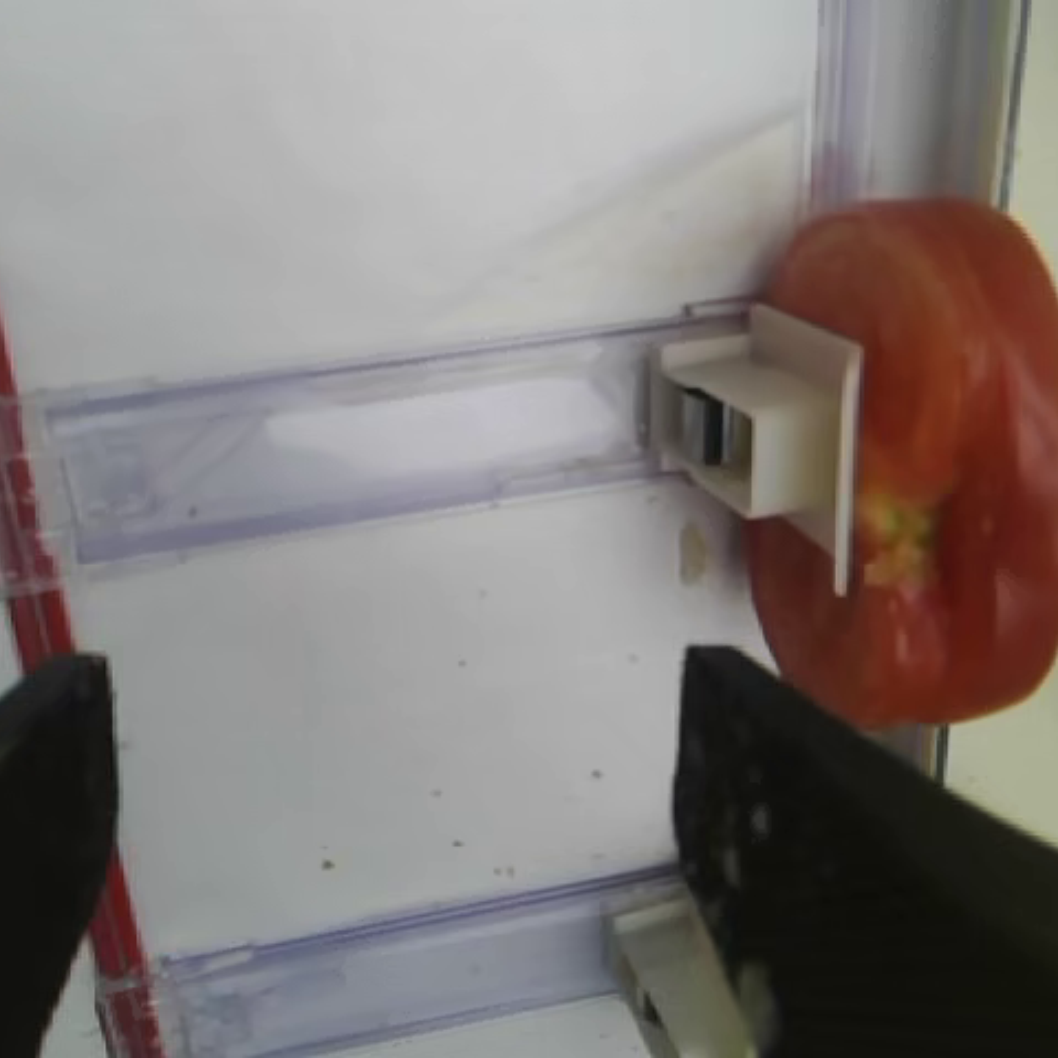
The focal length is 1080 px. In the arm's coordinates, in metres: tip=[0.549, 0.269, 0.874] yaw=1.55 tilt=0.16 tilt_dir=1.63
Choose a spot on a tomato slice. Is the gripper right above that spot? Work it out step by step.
Tomato slice: at (948, 622)
Spot straight below the gripper: (310, 439)
Offset right in the picture ~ 0.098 m
Offset up in the picture ~ -0.016 m
Picture right, in the arm's axes = (cos(yaw), sin(yaw)) = (cos(1.55), sin(1.55)) = (0.021, 1.000)
Picture up, in the arm's axes = (-sin(yaw), cos(yaw)) = (-1.000, 0.021)
Move = offset right * picture right + offset up * picture up = 0.098 * (0.021, 1.000) + (-0.016) * (-1.000, 0.021) = (0.018, 0.098) m
New position = tip + move = (0.549, 0.269) + (0.018, 0.098) = (0.567, 0.367) m
Length of the move = sqrt(0.018**2 + 0.098**2) = 0.100 m
Lined up (within 0.02 m)? 0.100 >= 0.02, so no
